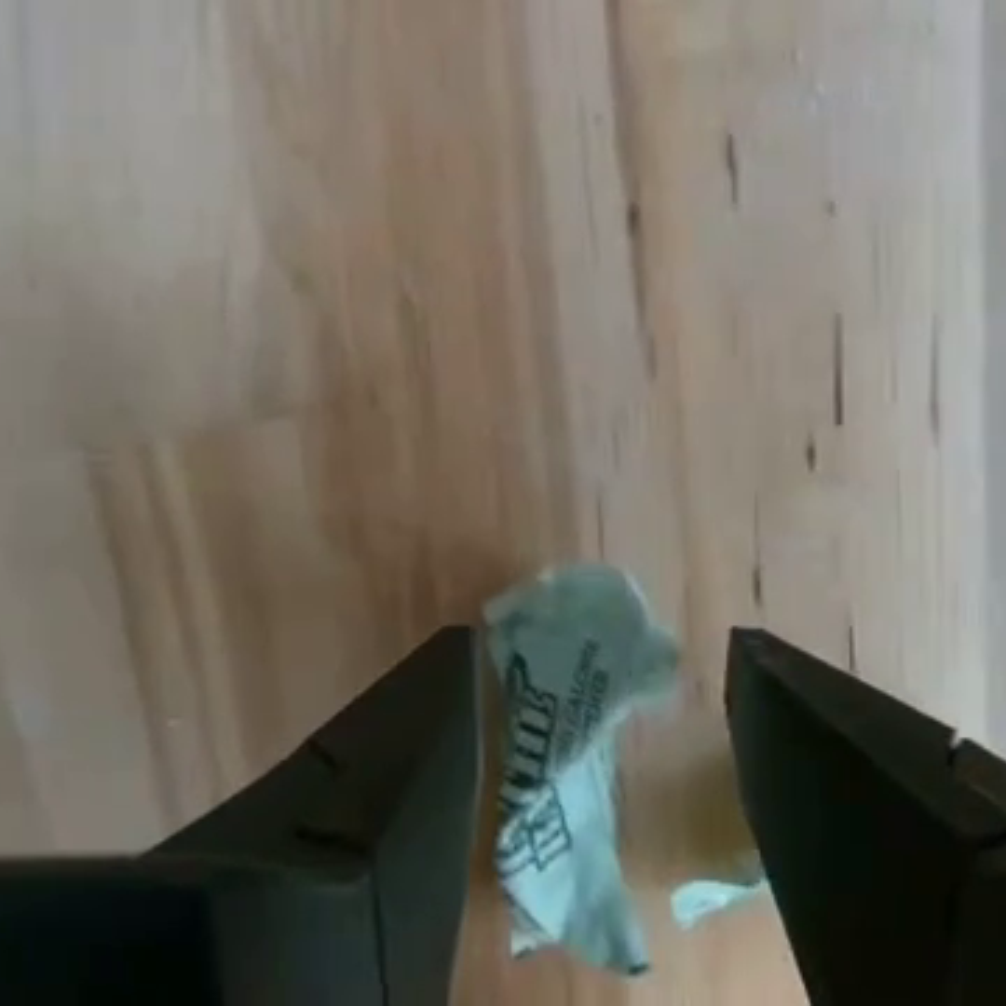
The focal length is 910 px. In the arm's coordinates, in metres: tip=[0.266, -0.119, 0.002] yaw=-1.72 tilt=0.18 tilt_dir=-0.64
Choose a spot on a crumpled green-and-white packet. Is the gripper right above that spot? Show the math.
Crumpled green-and-white packet: at (557, 733)
Going straight down, the gripper lands at: (605, 636)
Error right in the picture: about -0.006 m
Error up in the picture: about -0.012 m
Picture right, in the arm's axes = (cos(yaw), sin(yaw)) = (cos(-1.72), sin(-1.72)) = (-0.149, -0.989)
Picture up, in the arm's axes = (-sin(yaw), cos(yaw)) = (0.989, -0.149)
Move = error right * picture right + error up * picture up = -0.006 * (-0.149, -0.989) + (-0.012) * (0.989, -0.149) = (-0.011, 0.008) m
New position = tip + move = (0.266, -0.119) + (-0.011, 0.008) = (0.255, -0.111) m
Length of the move = sqrt((-0.011)^2 + 0.008^2) = 0.014 m
Lined up (within 0.02 m)? 0.014 < 0.02, so yes
